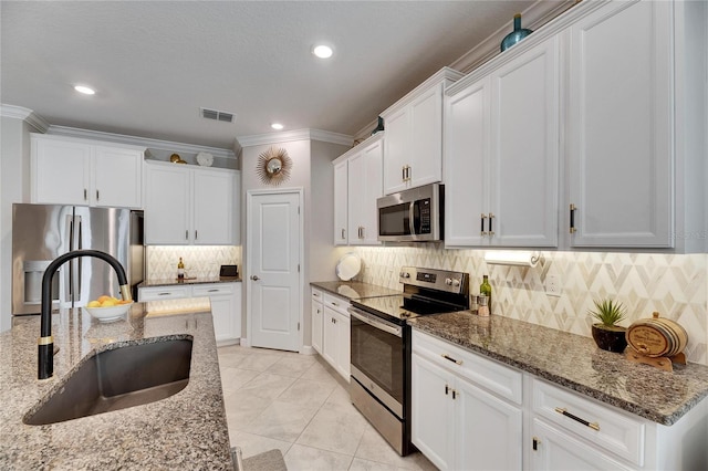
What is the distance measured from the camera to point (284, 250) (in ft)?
13.0

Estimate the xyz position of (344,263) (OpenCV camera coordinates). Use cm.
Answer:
(-12, 35, 390)

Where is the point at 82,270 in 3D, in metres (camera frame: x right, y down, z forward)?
(-2.72, 0.35, 3.12)

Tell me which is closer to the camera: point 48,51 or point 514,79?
point 514,79

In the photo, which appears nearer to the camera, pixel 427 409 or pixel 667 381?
pixel 667 381

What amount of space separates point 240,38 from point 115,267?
1.72 m

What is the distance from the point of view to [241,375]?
329cm

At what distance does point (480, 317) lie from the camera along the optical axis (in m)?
2.04

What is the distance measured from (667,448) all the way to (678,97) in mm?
1178

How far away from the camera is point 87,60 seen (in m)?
2.34

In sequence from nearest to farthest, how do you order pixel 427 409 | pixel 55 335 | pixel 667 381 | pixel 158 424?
pixel 158 424 → pixel 667 381 → pixel 55 335 → pixel 427 409

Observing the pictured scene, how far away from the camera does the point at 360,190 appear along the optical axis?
3273 millimetres

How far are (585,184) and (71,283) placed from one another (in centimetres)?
423

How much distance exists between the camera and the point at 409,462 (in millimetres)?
2004

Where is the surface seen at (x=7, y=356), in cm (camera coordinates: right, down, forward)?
(-132, 46, 118)

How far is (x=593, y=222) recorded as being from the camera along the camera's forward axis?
1.32 meters

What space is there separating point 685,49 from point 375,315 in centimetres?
200

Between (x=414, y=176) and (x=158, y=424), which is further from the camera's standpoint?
(x=414, y=176)

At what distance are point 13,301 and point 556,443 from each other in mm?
4398

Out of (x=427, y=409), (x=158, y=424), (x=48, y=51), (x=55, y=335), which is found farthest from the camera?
(x=48, y=51)

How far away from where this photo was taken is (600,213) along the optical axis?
1.30m

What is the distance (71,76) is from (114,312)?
2244 mm

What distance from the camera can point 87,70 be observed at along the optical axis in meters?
2.48
